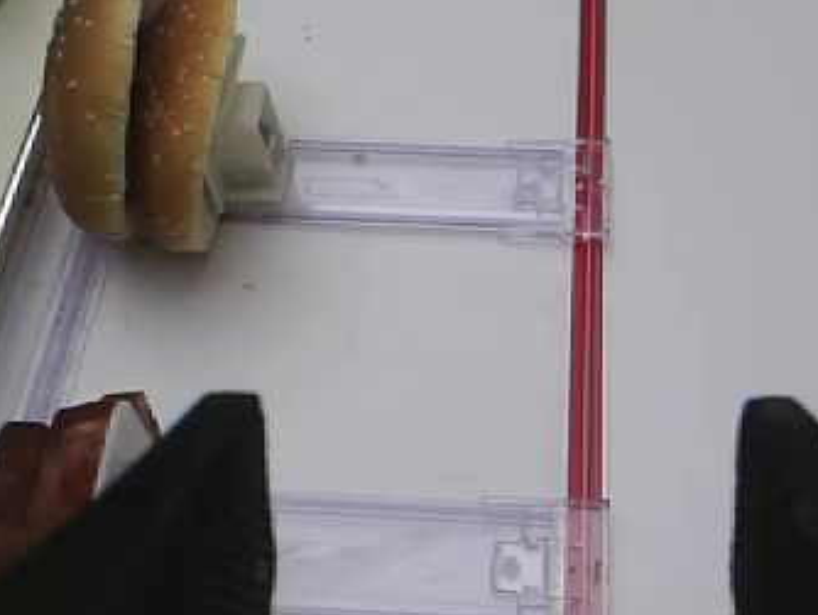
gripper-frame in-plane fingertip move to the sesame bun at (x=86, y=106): left: 11.2 centimetres, down: 3.4 centimetres
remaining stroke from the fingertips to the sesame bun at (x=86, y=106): 21.1 centimetres
